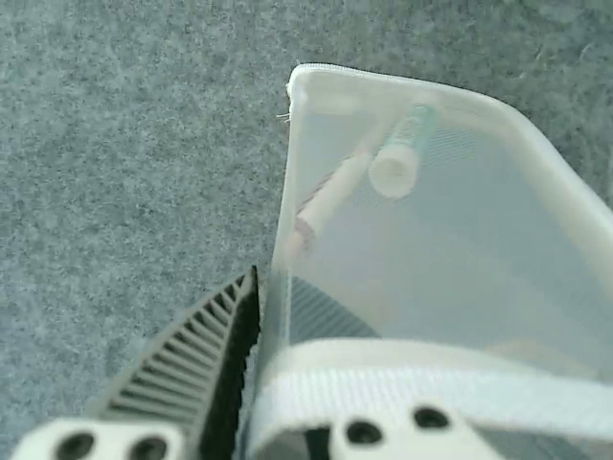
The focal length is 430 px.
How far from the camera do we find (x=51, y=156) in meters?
0.23

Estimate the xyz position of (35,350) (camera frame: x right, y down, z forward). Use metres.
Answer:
(-0.143, 0.068, 0.238)

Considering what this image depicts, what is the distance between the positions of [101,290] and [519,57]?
10.45 inches

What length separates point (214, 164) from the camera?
0.24 meters

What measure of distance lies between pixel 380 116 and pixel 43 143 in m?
0.18

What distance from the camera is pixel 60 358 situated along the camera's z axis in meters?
0.24

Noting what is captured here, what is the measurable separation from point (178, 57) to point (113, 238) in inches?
4.06

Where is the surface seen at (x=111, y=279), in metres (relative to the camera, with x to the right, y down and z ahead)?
(-0.102, 0.029, 0.237)

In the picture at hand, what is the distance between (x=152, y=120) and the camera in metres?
0.23

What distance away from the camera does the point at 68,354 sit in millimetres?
239

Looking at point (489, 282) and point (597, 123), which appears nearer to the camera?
point (489, 282)

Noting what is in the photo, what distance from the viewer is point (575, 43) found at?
245mm

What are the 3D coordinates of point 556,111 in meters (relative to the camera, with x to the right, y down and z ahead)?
(0.146, -0.065, 0.246)

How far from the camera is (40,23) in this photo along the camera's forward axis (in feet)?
0.75

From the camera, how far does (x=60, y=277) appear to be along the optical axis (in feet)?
0.77

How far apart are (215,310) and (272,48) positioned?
0.18 metres

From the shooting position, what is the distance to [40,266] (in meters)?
0.23

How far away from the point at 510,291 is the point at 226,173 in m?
0.15

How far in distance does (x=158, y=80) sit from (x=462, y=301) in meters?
0.19
